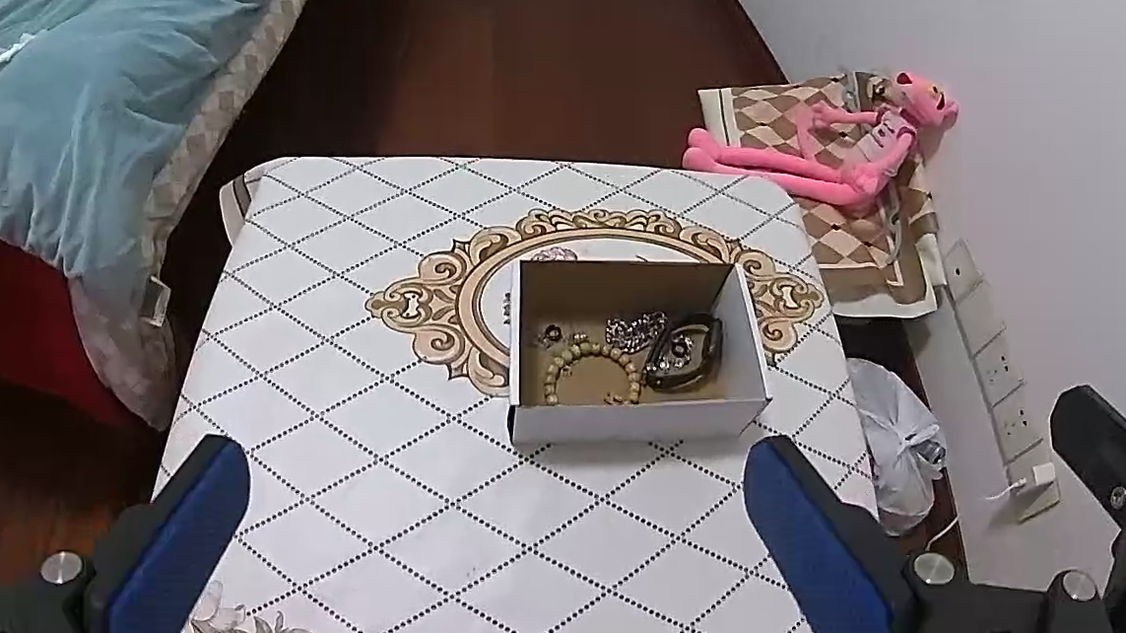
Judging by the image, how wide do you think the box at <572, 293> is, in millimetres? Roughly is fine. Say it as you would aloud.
one hundred thirty-seven millimetres

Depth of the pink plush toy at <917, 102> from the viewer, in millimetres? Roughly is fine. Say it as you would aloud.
seven hundred sixty millimetres

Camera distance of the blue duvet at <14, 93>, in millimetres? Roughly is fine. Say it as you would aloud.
four hundred fifty-five millimetres

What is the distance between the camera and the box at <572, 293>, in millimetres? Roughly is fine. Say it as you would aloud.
four hundred eighty-one millimetres

